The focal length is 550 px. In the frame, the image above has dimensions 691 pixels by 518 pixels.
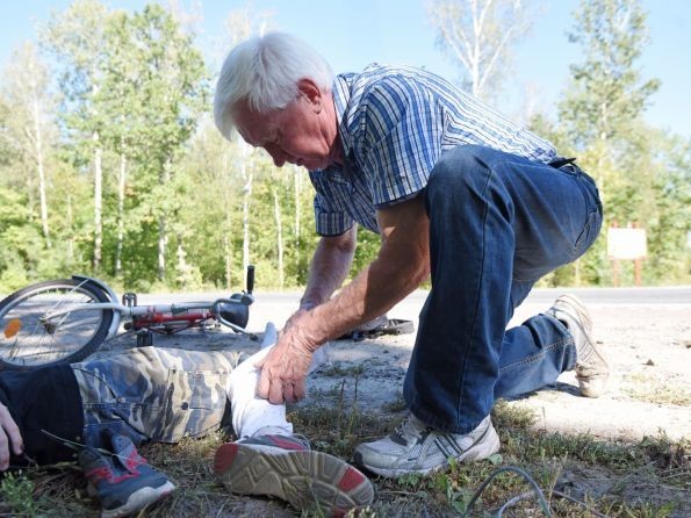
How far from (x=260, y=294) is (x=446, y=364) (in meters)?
10.5

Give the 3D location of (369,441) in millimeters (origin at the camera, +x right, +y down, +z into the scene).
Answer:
(77, 579, 1733)

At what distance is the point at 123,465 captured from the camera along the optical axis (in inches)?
54.2

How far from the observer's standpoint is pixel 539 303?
7354 mm

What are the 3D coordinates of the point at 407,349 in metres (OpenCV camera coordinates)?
(0.39, 0.57, 3.47)

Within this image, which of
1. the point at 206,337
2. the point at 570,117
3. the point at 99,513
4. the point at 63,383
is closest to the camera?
the point at 99,513

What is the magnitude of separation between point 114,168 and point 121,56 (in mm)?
5025

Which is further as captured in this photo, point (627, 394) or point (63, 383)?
point (627, 394)

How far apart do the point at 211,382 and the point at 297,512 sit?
2.36ft

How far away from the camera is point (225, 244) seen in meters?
27.2

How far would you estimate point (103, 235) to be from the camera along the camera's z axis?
2379 cm

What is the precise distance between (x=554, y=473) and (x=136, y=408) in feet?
4.08

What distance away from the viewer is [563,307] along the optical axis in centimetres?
218

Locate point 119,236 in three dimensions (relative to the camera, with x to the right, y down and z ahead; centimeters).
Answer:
(-923, -92, 2242)

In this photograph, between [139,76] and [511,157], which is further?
[139,76]

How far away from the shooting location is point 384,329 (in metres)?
3.88

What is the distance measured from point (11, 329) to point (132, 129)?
19.1 m

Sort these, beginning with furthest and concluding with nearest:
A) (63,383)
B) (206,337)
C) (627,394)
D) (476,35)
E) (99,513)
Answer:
(476,35) > (206,337) > (627,394) > (63,383) > (99,513)

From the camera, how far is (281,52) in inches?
68.4

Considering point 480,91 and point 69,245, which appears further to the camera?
point 69,245

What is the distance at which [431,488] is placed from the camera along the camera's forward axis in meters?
1.45

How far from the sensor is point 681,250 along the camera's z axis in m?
21.3

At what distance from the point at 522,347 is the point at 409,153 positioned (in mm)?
895
